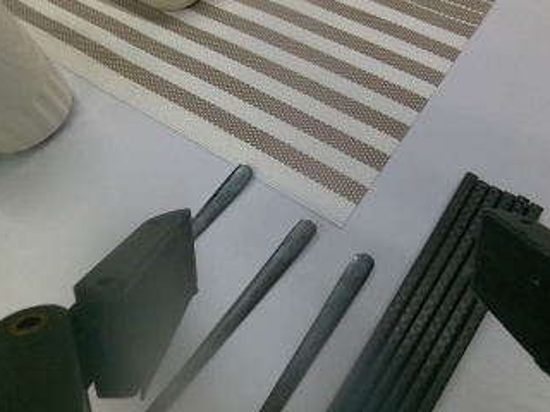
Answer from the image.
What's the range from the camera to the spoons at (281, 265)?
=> 17.5 cm
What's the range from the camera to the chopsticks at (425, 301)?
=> 15.8 cm
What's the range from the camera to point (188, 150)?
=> 21.0 cm
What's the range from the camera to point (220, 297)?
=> 17.3 cm
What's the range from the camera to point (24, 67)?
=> 19.0 cm
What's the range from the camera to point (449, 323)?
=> 15.3 cm
